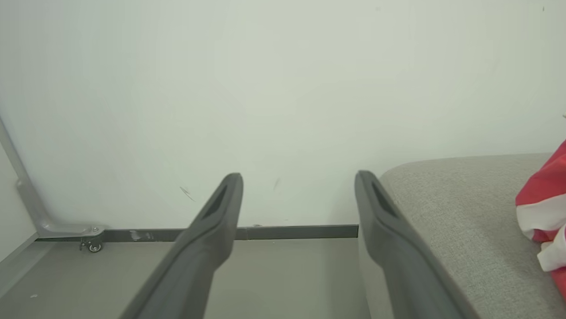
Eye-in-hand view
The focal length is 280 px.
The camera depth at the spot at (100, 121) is 0.809 m.
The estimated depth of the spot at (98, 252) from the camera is 0.912 m.
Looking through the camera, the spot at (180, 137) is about 0.808 m away.
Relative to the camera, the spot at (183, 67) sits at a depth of 0.733 m.
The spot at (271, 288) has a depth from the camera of 0.741 m.
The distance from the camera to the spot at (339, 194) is 0.839 m.
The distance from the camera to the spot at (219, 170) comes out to 0.821 m.
